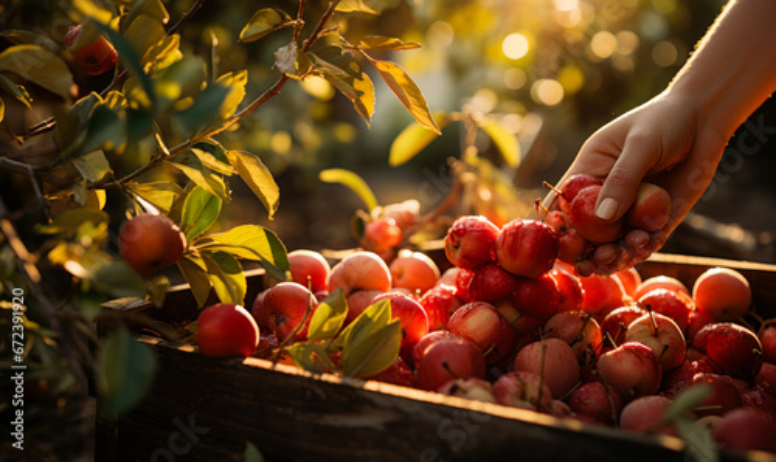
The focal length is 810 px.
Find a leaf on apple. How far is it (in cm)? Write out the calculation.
Location: (328, 317)
Edge pixels: (315, 338), (342, 289)
Span in pixels = sqrt((342 - 315)^2 + (338 - 289)^2) = 56 px
True span ≈ 3.5 cm
Depth = focal length * true span / span in pixels = 810 * 3.5 / 56 = 50.6 cm
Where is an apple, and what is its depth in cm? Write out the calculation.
Location: (485, 330)
Edge pixels: (458, 309), (512, 352)
Span in pixels = sqrt((512 - 458)^2 + (352 - 309)^2) = 69 px
True span ≈ 5.0 cm
Depth = focal length * true span / span in pixels = 810 * 5.0 / 69 = 58.7 cm
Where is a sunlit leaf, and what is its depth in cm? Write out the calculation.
Location: (250, 245)
Edge pixels: (200, 237), (287, 256)
Span in pixels = sqrt((287 - 200)^2 + (256 - 237)^2) = 89 px
True span ≈ 5.7 cm
Depth = focal length * true span / span in pixels = 810 * 5.7 / 89 = 51.9 cm
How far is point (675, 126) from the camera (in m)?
0.67
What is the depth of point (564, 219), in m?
0.65
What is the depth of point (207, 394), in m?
0.50
